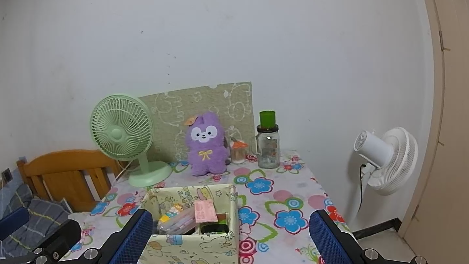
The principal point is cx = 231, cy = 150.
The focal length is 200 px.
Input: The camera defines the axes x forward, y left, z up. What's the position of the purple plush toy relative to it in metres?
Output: (0.675, 0.083, 0.071)
